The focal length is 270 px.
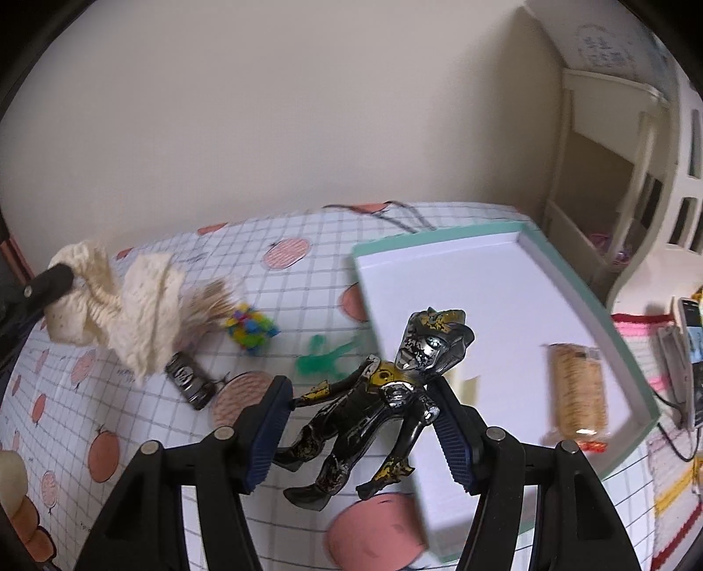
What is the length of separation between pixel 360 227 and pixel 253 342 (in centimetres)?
22.5

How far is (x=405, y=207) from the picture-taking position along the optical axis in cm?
39.5

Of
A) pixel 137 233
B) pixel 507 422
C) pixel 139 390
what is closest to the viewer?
pixel 507 422

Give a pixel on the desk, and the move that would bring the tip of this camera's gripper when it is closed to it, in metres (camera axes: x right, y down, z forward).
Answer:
(143,435), offset (-0.208, 0.087, 0.051)

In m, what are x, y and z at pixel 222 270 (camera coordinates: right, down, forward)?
(-0.185, -0.053, 0.338)

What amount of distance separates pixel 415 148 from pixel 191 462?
0.468 m

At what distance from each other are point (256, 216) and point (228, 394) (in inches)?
14.68

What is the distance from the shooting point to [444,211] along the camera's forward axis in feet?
1.246

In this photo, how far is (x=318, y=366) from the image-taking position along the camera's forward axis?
220 mm

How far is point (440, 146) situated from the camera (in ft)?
1.222

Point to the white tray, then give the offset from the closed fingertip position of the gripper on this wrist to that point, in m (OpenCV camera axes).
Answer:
(505, 307), offset (0.146, -0.038, 0.109)

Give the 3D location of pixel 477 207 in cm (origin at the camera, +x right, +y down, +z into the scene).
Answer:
(19.6, -16.3, 38.4)

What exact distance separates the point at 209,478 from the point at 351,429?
5.2cm

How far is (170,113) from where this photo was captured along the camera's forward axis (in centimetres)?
30.1

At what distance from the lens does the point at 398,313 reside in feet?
0.818

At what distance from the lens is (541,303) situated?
235mm

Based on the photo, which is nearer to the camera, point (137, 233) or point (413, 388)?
point (413, 388)

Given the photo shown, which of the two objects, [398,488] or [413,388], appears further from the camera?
[398,488]

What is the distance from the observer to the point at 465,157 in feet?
1.249
